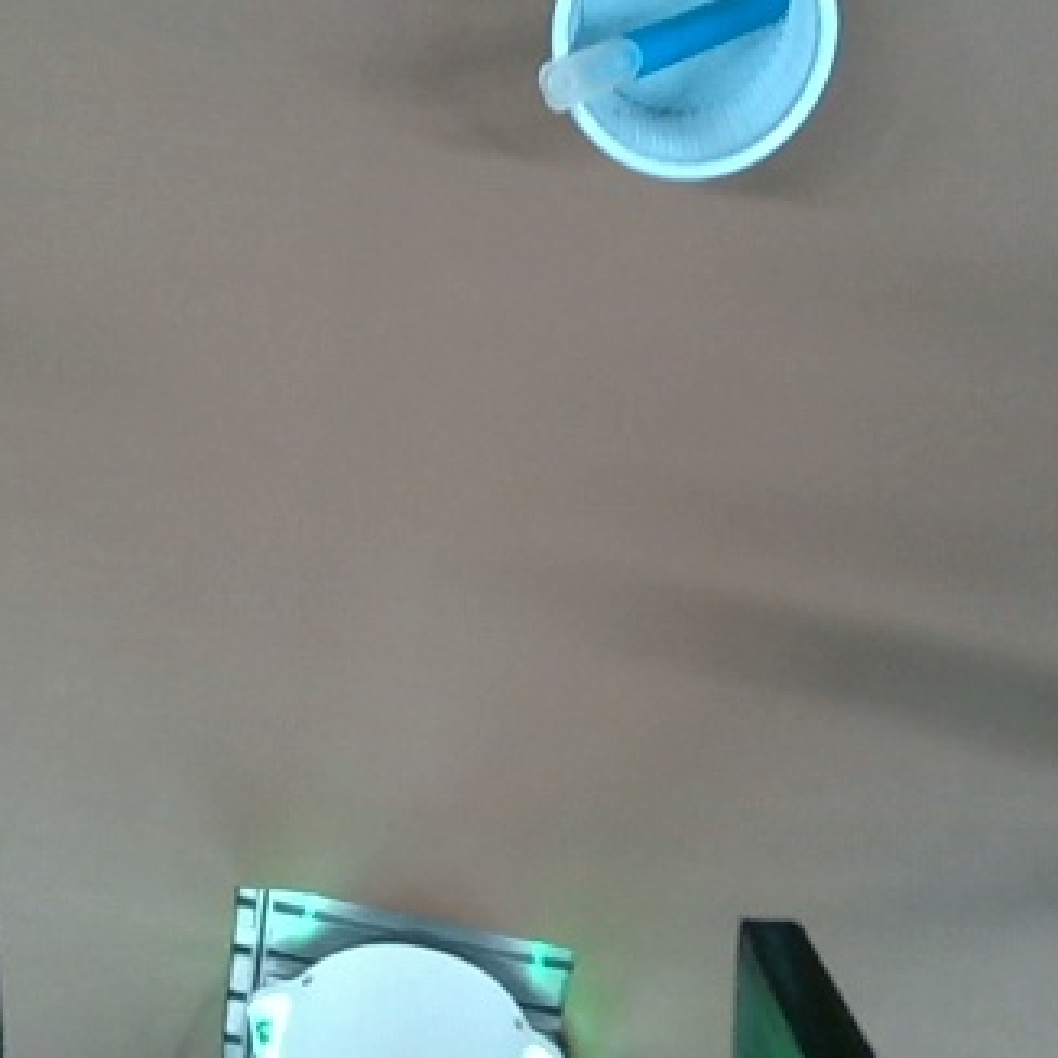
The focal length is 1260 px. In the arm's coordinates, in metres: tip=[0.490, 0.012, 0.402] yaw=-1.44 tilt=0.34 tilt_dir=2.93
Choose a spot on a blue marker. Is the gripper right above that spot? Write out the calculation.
Blue marker: at (602, 66)
Spot straight below the gripper: (535, 228)
Error right in the image: about 0.025 m
Error up in the image: about 0.077 m
Image right, in the arm's axes = (cos(yaw), sin(yaw)) = (cos(-1.44), sin(-1.44)) = (0.130, -0.991)
Image up, in the arm's axes = (-sin(yaw), cos(yaw)) = (0.991, 0.130)
Move = error right * image right + error up * image up = 0.025 * (0.130, -0.991) + 0.077 * (0.991, 0.130) = (0.080, -0.015) m
Goal = tip + move = (0.490, 0.012) + (0.080, -0.015) = (0.570, -0.003) m
Distance to move = sqrt(0.080^2 + (-0.015)^2) = 0.081 m
Lined up (within 0.02 m)? 0.081 >= 0.02, so no
